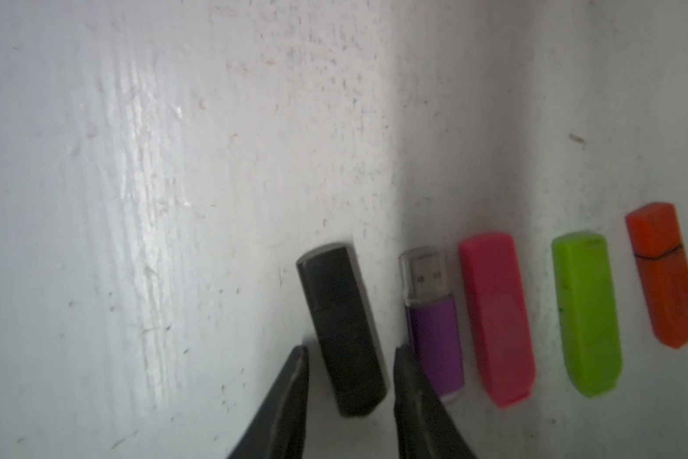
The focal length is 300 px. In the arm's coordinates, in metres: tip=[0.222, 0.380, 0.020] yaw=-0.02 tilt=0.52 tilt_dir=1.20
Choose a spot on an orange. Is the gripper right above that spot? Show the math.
Orange: at (663, 273)
Going straight down, the gripper lands at: (352, 362)
Offset right in the picture ≈ 0.127 m
Offset up in the picture ≈ 0.023 m
Picture right, in the arm's axes = (cos(yaw), sin(yaw)) = (cos(-0.02), sin(-0.02)) = (1.000, -0.020)
Picture up, in the arm's axes = (-sin(yaw), cos(yaw)) = (0.020, 1.000)
Move = offset right × picture right + offset up × picture up = 0.127 × (1.000, -0.020) + 0.023 × (0.020, 1.000) = (0.127, 0.020) m
New position = tip + move = (0.222, 0.380) + (0.127, 0.020) = (0.349, 0.400) m
Distance to move = √(0.127² + 0.020²) = 0.129 m
Lined up (within 0.02 m)? 0.129 ≥ 0.02, so no
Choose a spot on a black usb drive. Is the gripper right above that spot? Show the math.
Black usb drive: at (341, 329)
Going straight down, the gripper lands at: (352, 362)
Offset right in the picture ≈ -0.003 m
Offset up in the picture ≈ 0.011 m
Picture right, in the arm's axes = (cos(yaw), sin(yaw)) = (cos(-0.02), sin(-0.02)) = (1.000, -0.020)
Picture up, in the arm's axes = (-sin(yaw), cos(yaw)) = (0.020, 1.000)
Move = offset right × picture right + offset up × picture up = -0.003 × (1.000, -0.020) + 0.011 × (0.020, 1.000) = (-0.003, 0.011) m
New position = tip + move = (0.222, 0.380) + (-0.003, 0.011) = (0.219, 0.391) m
Distance to move = √((-0.003)² + 0.011²) = 0.011 m
Lined up (within 0.02 m)? 0.011 < 0.02, so yes
